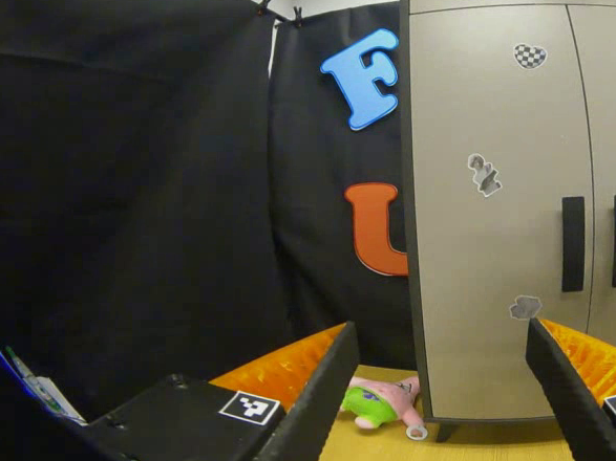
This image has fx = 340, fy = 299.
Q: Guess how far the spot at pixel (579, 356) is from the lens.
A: 86 mm.
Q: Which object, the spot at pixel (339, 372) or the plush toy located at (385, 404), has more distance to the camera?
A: The plush toy located at (385, 404).
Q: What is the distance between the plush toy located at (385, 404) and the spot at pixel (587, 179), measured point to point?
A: 667 mm.
